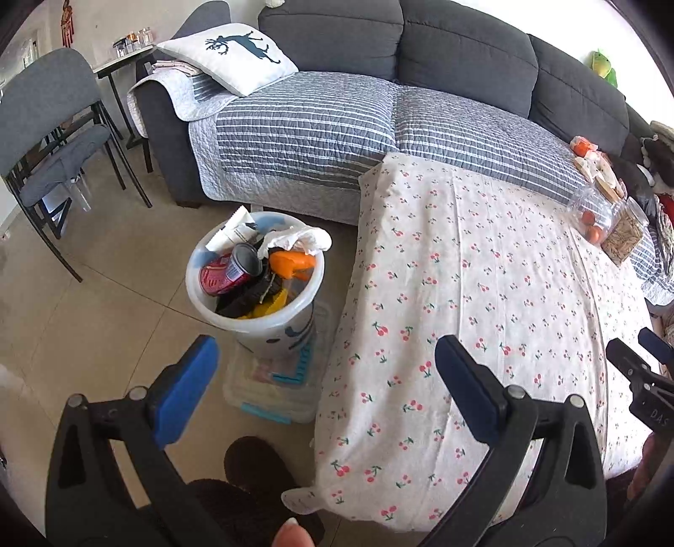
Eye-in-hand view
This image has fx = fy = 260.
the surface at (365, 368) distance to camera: 23.9 centimetres
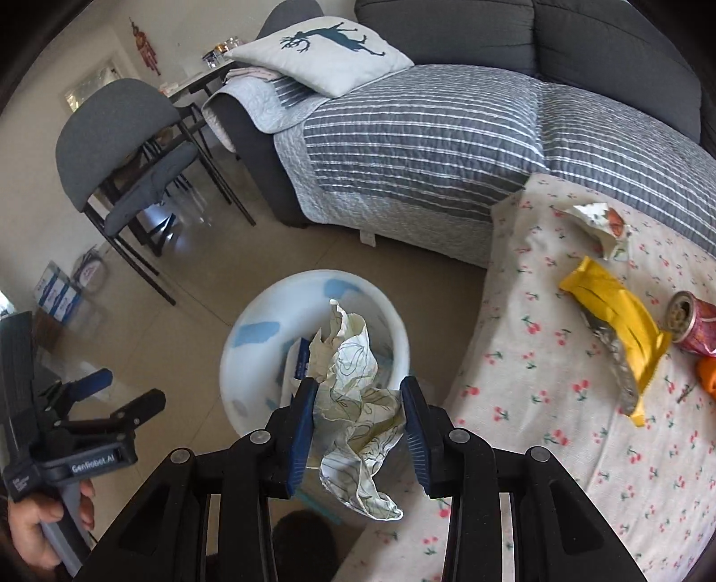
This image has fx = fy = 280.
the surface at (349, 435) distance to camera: 9.6 centimetres
